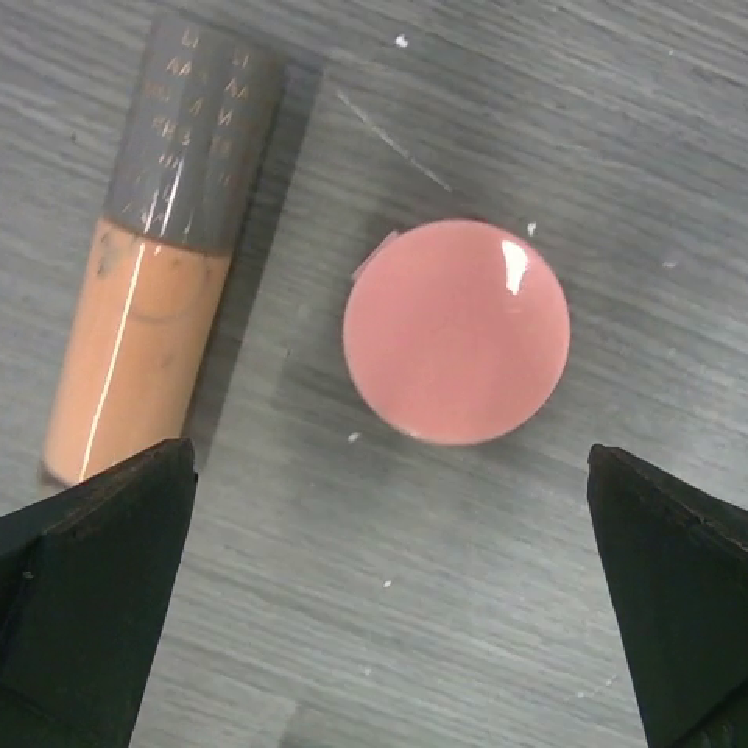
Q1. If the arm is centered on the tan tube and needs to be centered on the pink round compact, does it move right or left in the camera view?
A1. right

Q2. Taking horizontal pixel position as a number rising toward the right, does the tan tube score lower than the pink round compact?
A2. yes

